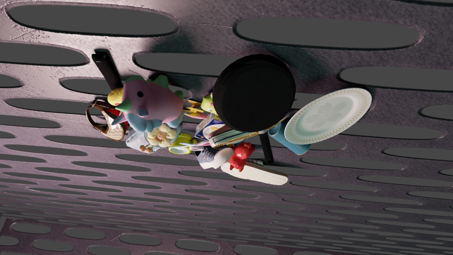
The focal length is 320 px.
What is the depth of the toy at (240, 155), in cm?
112.6
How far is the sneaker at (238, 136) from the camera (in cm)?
91.5
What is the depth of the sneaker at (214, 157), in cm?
113.3
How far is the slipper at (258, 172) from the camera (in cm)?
128.4
